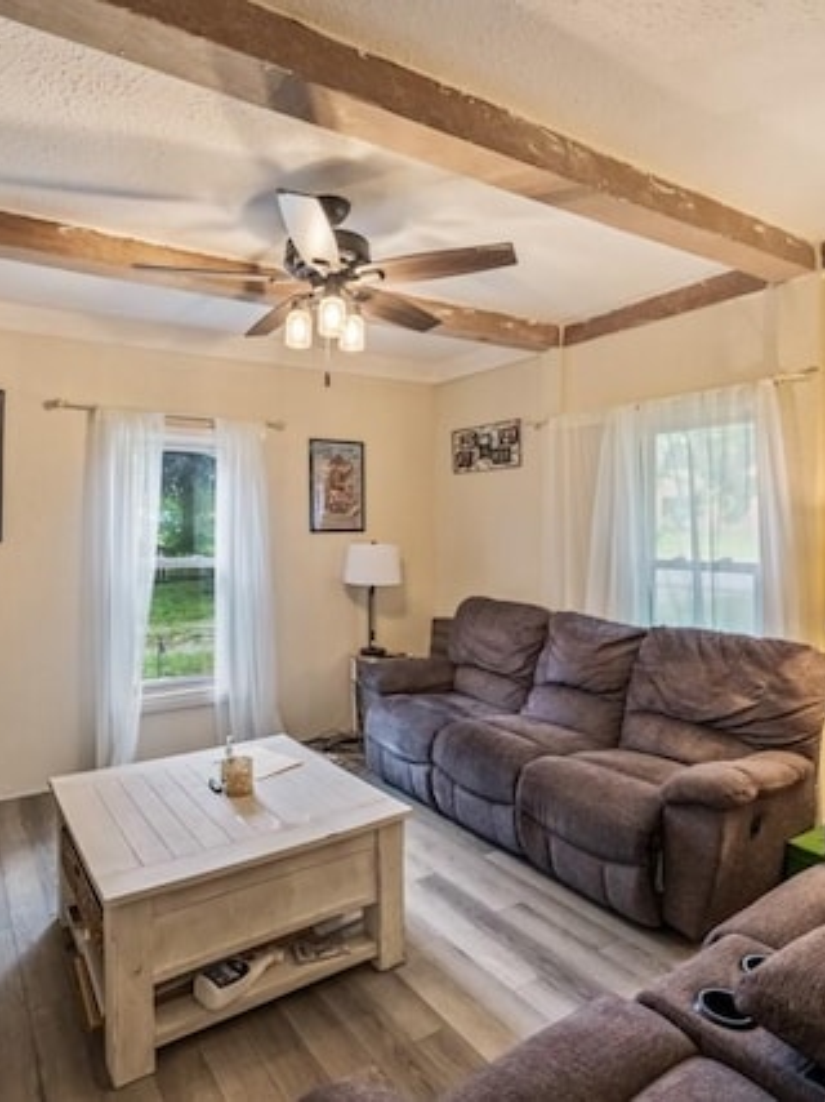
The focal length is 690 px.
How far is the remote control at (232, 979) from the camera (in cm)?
195.5
